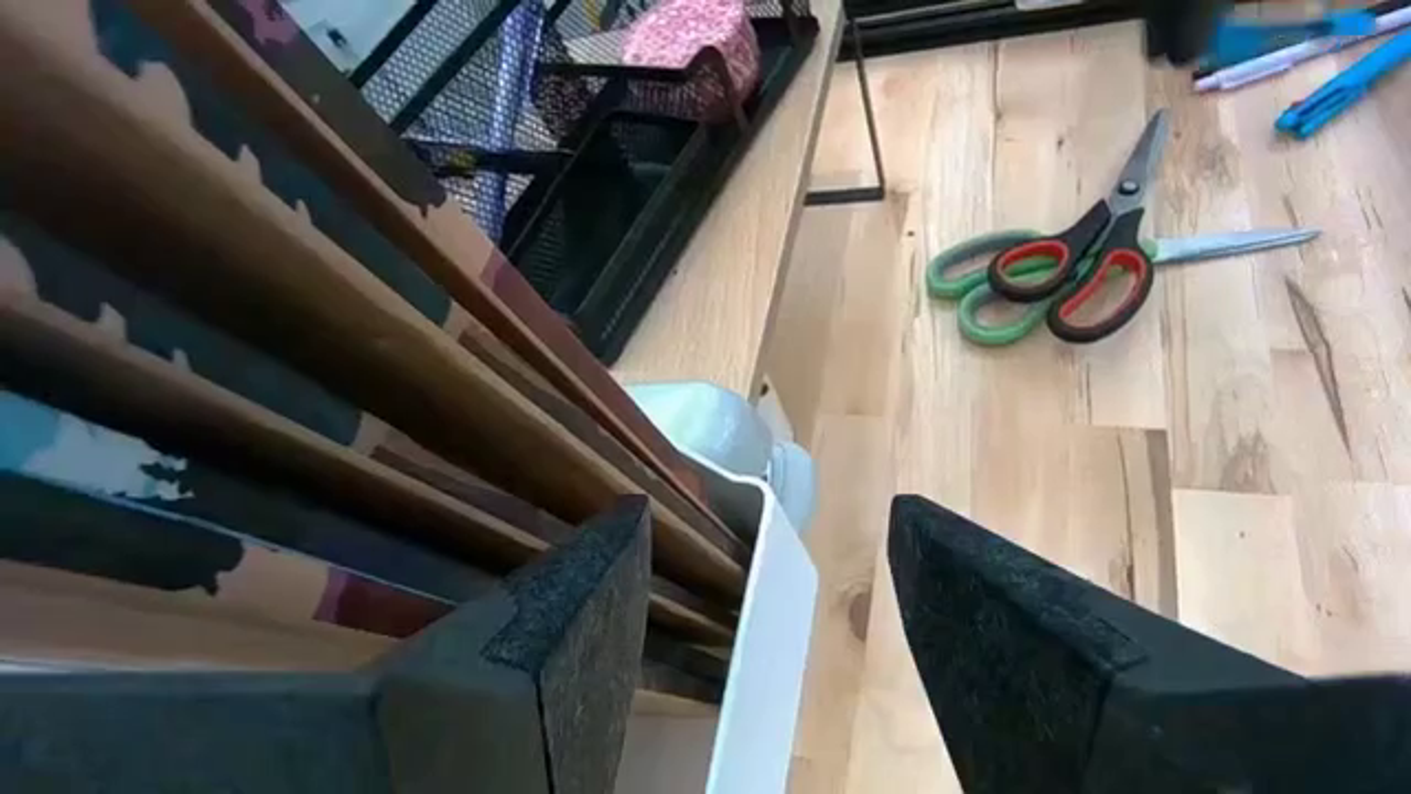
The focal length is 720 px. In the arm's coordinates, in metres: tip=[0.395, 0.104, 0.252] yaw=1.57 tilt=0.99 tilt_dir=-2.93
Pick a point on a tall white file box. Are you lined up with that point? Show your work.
Tall white file box: at (772, 576)
Going straight down, the gripper lands at: (922, 764)
Gap right in the image: about -0.016 m
Gap up in the image: about 0.017 m
Image right, in the arm's axes = (cos(yaw), sin(yaw)) = (cos(1.57), sin(1.57)) = (0.001, 1.000)
Image up, in the arm's axes = (-sin(yaw), cos(yaw)) = (-1.000, 0.001)
Move = gap right * image right + gap up * image up = -0.016 * (0.001, 1.000) + 0.017 * (-1.000, 0.001) = (-0.017, -0.016) m
New position = tip + move = (0.395, 0.104) + (-0.017, -0.016) = (0.378, 0.088) m
Distance to move = sqrt((-0.017)^2 + (-0.016)^2) = 0.023 m
Lined up (within 0.02 m)? 0.023 >= 0.02, so no
